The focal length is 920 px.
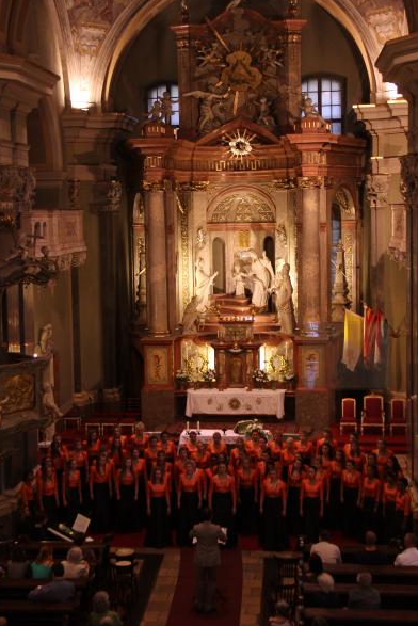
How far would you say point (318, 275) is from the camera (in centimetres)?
2223

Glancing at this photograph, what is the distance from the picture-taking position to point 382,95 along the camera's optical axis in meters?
21.8

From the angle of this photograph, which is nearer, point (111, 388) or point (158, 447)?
point (158, 447)

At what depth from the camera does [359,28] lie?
2200cm

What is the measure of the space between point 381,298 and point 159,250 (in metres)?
5.52

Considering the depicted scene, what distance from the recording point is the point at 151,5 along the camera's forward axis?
22648 millimetres

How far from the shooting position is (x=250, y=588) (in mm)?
13490

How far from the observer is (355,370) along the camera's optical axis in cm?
2246

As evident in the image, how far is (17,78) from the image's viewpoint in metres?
13.7

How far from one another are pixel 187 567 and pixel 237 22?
1439 centimetres

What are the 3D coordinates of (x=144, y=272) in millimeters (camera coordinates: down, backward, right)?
(-1074, -24291, -1708)

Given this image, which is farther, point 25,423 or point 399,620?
point 25,423

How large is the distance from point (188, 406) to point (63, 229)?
590 cm

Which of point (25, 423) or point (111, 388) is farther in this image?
point (111, 388)

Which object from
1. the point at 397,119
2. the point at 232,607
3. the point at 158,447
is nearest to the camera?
the point at 232,607

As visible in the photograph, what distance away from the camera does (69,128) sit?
22269 mm

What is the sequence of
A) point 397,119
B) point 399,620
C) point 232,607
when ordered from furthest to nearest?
point 397,119
point 232,607
point 399,620

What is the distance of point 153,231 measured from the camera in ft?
73.7

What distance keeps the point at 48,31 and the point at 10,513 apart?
11.5 meters

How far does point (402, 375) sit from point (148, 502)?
900 centimetres

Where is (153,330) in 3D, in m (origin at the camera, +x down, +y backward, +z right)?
(0.42, -22.56, -1.37)

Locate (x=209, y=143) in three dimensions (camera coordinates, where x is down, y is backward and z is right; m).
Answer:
(-4.29, -23.09, 0.01)

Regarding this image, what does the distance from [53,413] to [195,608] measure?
4.11 meters
